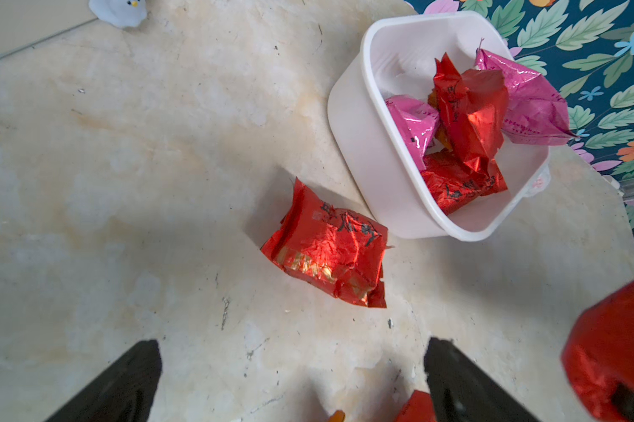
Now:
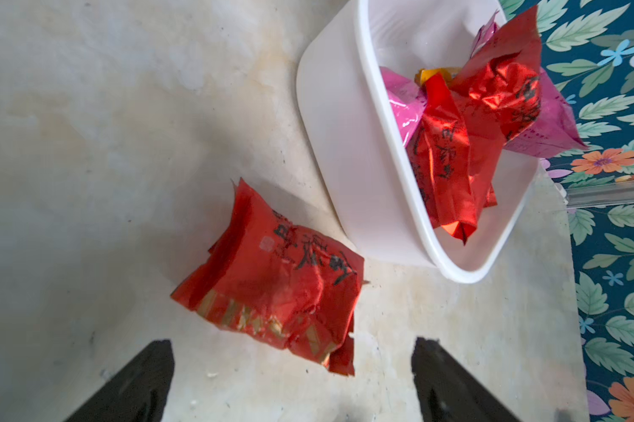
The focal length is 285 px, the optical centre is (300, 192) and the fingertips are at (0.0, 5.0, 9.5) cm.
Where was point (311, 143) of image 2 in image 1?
[342, 153]
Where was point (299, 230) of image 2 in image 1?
[338, 210]
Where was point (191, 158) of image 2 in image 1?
[262, 169]
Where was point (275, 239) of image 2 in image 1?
[322, 212]
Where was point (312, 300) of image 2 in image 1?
[351, 258]
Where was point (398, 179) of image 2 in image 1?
[405, 169]
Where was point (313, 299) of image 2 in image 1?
[352, 256]
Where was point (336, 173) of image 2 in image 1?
[362, 172]
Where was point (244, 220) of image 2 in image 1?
[301, 203]
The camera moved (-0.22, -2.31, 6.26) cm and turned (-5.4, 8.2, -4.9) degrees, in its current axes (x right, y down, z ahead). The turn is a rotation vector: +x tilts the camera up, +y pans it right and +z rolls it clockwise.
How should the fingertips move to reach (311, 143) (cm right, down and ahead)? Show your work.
Match in image 1: (342, 153)
Lens distortion: small
Corrected for the turn = (342, 153) rotated by (5.4, -8.2, 4.9) degrees = (306, 128)
Shift in y = 128 - 143 = -15 px
Pixels from centre = 128 - 192 = -64 px
Depth = (focal length × move down - pixels from centre × move ahead) / shift = (285 × (-2.31) - (-64) × 6.26) / (-15) = (-658.35 - (-400.64)) / (-15) = -257.71 / (-15) = 17.2 cm
Right of the camera = (x - centre x) × depth / focal length = (311 - 300) × 17.2 / 285 = 0.7 cm
Down from the camera = (y - centre y) × depth / focal length = (143 - 192) × 17.2 / 285 = -3.0 cm
From the fingertips = (right, down, depth) - fingertips = (0.7, -3.0, 17.2) - (0.0, 5.0, 9.5) = (0.7, -8.0, 7.7) cm
Would the fingertips close on that exact spot? no
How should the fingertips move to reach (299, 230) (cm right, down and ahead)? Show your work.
Match in image 1: (338, 210)
Lens distortion: small
Corrected for the turn = (338, 210) rotated by (5.4, -8.2, 4.9) degrees = (296, 184)
Shift in y = 184 - 230 = -46 px
Pixels from centre = 184 - 192 = -8 px
Depth = (focal length × move down - pixels from centre × move ahead) / shift = (285 × (-2.31) - (-8) × 6.26) / (-46) = (-658.35 - (-50.08)) / (-46) = -608.27 / (-46) = 13.2 cm
Right of the camera = (x - centre x) × depth / focal length = (299 - 300) × 13.2 / 285 = 0.0 cm
Down from the camera = (y - centre y) × depth / focal length = (230 - 192) × 13.2 / 285 = 1.8 cm
From the fingertips = (right, down, depth) - fingertips = (0.0, 1.8, 13.2) - (0.0, 5.0, 9.5) = (0.0, -3.2, 3.7) cm
Would the fingertips close on that exact spot? no
